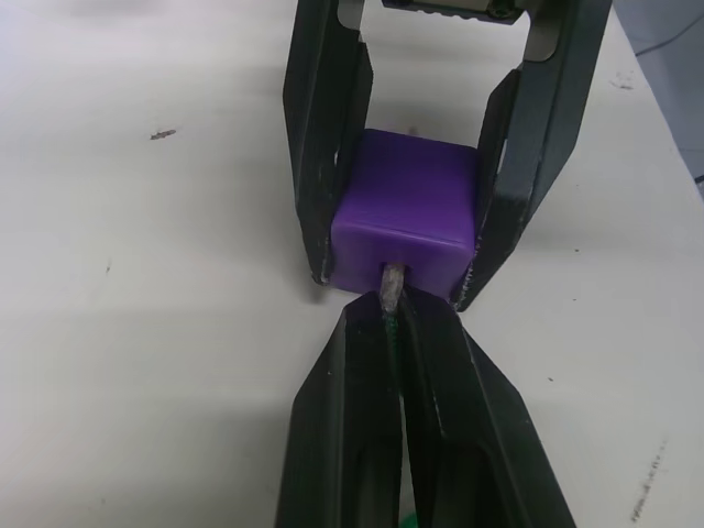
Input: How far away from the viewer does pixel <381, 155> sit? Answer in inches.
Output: Maybe 3.8 in.
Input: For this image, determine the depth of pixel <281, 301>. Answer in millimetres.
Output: 103 mm.
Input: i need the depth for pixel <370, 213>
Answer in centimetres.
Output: The depth is 8.7 cm.
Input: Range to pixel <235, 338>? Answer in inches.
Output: About 3.9 in from the camera.
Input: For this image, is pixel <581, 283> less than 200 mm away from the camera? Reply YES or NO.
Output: YES
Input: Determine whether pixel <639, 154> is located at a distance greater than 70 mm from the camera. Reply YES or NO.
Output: YES
